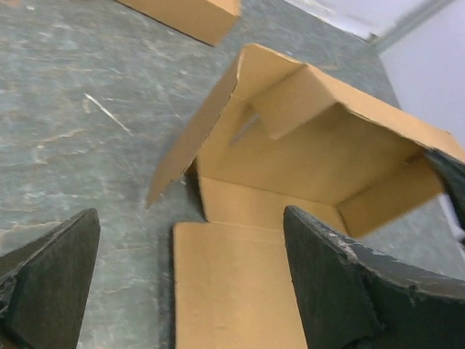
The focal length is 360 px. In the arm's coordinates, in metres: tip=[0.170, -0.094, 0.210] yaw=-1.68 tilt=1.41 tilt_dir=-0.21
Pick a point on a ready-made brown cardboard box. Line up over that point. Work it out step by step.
Ready-made brown cardboard box: at (237, 326)
Where the gripper would land: (64, 292)
Offset right in the image ≈ 0.181 m
Offset up in the image ≈ -0.019 m
Image right, in the arm's axes = (cos(yaw), sin(yaw)) = (cos(-1.68), sin(-1.68)) = (-0.109, -0.994)
Image up, in the arm's axes = (-sin(yaw), cos(yaw)) = (0.994, -0.109)
Move = offset right × image right + offset up × image up = 0.181 × (-0.109, -0.994) + (-0.019) × (0.994, -0.109) = (-0.039, -0.178) m
Target = tip + move = (0.170, -0.094) + (-0.039, -0.178) = (0.131, -0.272) m
Distance to move = √((-0.039)² + (-0.178)²) = 0.182 m
Already lined up (within 0.02 m)? 0.182 ≥ 0.02, so no
